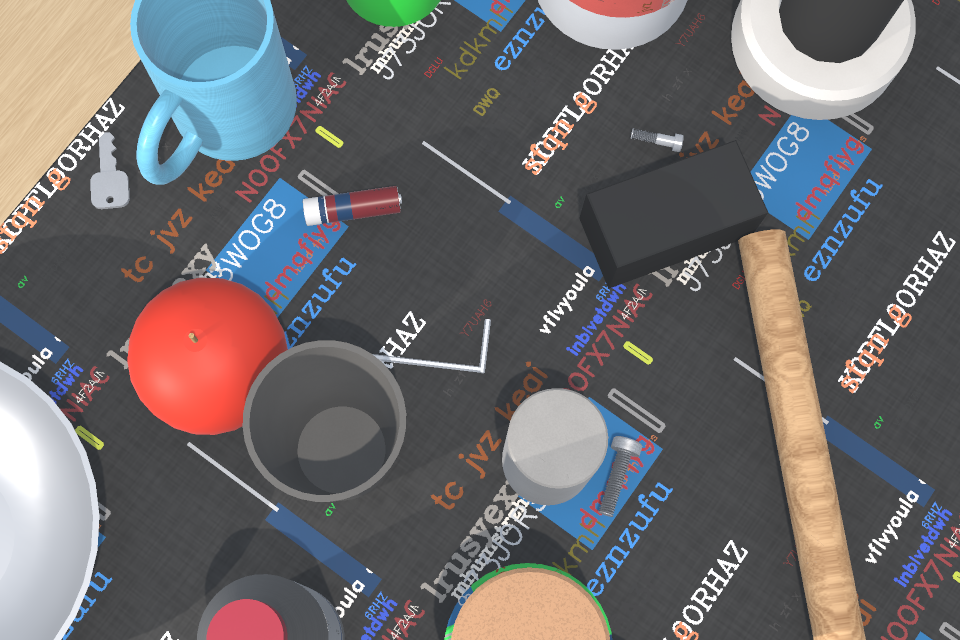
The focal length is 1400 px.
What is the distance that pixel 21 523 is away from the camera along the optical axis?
70.0cm

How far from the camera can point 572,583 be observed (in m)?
0.60

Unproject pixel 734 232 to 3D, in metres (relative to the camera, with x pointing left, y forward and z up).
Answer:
(-0.130, 0.720, 0.045)

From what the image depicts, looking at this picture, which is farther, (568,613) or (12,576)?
(12,576)

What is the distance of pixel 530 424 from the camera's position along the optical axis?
64.1 centimetres

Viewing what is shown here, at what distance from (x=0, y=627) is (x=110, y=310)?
16.7cm

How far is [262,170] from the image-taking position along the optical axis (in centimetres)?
74.9

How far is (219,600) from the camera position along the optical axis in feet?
1.92

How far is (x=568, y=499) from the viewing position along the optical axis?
0.70 metres

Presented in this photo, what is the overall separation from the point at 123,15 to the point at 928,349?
3.948 feet

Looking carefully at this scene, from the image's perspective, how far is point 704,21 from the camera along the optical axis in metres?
0.77

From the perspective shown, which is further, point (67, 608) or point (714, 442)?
point (714, 442)

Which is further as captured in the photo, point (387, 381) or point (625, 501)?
point (625, 501)

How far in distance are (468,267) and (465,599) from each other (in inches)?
7.63

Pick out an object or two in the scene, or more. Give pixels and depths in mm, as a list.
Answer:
- key (109, 178): 744 mm

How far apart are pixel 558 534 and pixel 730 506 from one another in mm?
89

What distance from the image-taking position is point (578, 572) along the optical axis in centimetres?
70.3

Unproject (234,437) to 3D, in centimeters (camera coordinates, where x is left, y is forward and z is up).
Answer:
(12.5, 71.6, -6.0)
